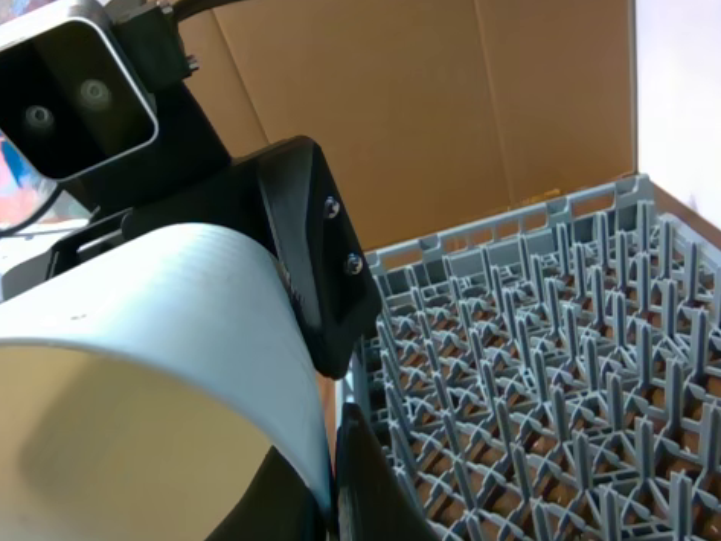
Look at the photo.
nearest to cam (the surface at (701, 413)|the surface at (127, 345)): The surface at (127, 345)
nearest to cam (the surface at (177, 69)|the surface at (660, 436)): The surface at (177, 69)
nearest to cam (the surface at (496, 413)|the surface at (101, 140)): The surface at (101, 140)
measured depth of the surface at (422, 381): 24.8 inches
